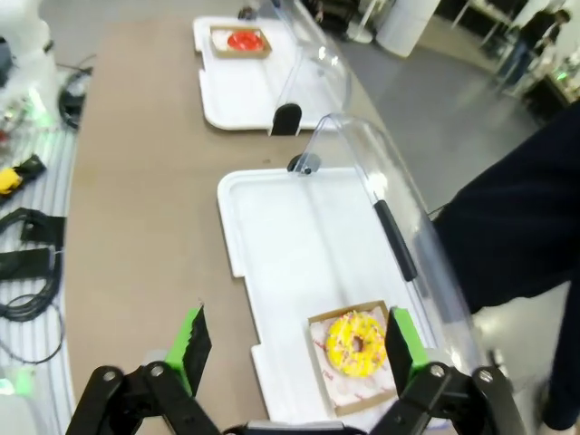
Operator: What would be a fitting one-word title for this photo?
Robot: Donuts
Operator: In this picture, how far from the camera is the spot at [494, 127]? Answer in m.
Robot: approx. 2.97 m
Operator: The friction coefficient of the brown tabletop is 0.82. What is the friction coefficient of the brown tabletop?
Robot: 0.82
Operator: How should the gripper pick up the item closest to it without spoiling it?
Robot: Gently grip the cardboard sides, keep level
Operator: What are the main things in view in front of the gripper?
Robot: Two donuts, small boxes, white trays, clear lids
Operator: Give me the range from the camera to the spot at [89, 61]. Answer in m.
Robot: approx. 1.68 m
